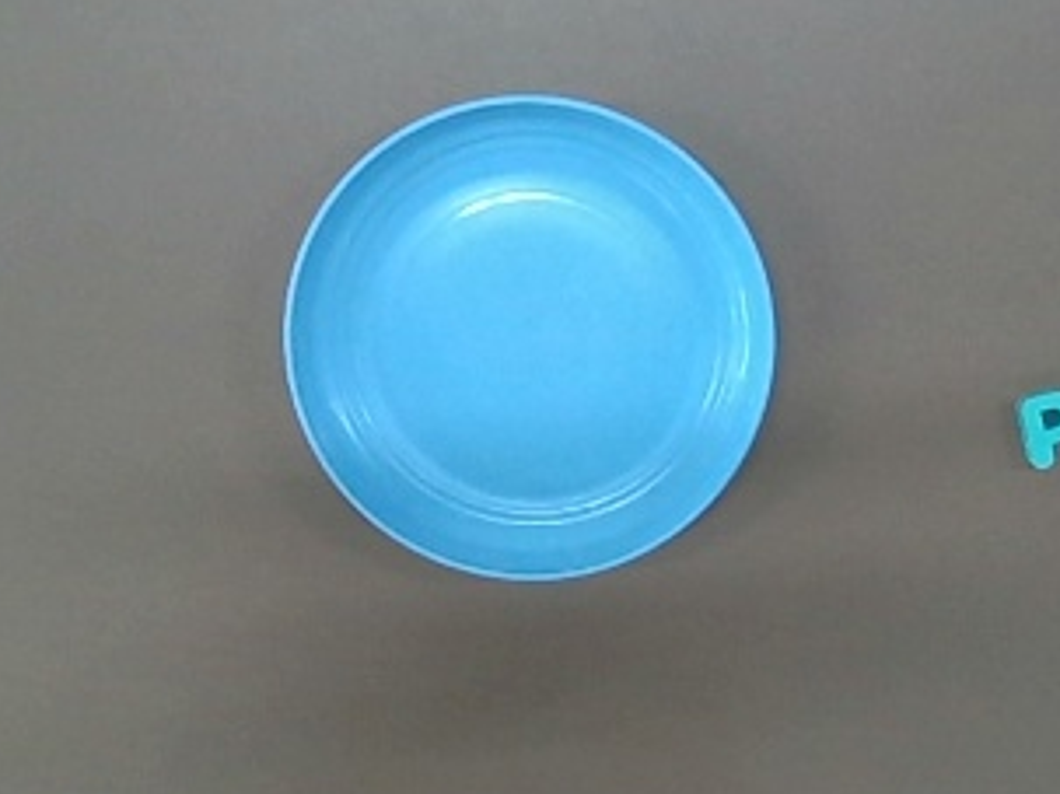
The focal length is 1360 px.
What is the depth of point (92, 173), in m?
0.56
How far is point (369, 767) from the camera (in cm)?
59.9
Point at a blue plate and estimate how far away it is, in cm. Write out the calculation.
Position in the image: (533, 327)
Edges: (285, 339), (774, 339)
Size in the image = 774 − 285 = 489 px
Real size ≈ 19.8 cm
Depth = focal length × real size ÷ size in the image = 1360 × 19.8 ÷ 489 = 55.1 cm
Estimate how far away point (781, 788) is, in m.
0.60
